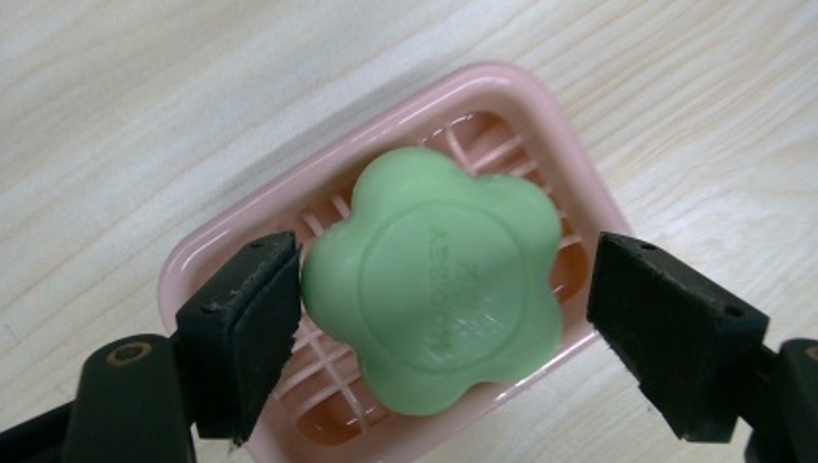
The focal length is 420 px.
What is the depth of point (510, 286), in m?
0.10
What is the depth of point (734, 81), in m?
0.15
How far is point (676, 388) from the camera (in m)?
0.07
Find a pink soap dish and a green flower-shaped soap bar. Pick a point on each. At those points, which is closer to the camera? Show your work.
Pink soap dish: at (456, 118), depth: about 12.3 cm
Green flower-shaped soap bar: at (425, 278), depth: about 9.4 cm
Compare the depths: 9.4 < 12.3
Closer: green flower-shaped soap bar
